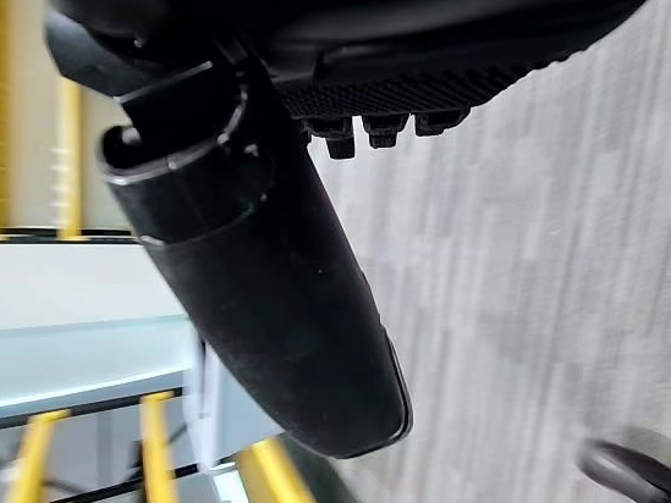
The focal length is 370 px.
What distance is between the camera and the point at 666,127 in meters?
0.530

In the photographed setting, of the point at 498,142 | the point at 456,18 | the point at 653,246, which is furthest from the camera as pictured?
the point at 498,142

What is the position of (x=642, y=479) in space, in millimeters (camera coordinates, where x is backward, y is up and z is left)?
(-540, -342, -460)

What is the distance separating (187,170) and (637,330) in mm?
714

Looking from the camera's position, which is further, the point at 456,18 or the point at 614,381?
the point at 614,381

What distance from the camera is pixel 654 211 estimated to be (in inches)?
21.31

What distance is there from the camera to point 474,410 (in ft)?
2.738

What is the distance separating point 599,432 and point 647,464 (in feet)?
0.235

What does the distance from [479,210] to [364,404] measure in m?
0.833

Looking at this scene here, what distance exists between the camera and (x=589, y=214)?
62.3 cm

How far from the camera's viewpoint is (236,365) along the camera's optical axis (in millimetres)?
69

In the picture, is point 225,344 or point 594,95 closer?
point 225,344

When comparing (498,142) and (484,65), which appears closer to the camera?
(484,65)

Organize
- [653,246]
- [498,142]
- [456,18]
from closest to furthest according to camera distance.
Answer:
[456,18] < [653,246] < [498,142]

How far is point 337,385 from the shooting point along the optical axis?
0.072m

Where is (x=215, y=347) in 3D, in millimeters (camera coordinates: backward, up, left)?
(-68, -17, 22)

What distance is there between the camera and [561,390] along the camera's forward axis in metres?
0.662

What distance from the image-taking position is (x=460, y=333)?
0.877m

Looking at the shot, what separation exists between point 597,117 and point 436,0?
74.4 cm

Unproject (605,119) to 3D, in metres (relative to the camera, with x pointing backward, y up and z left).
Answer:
(-0.604, 0.223, -0.453)

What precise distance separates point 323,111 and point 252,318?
0.043 m

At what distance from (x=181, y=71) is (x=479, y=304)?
2.831 ft

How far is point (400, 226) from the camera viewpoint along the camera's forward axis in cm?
109.4
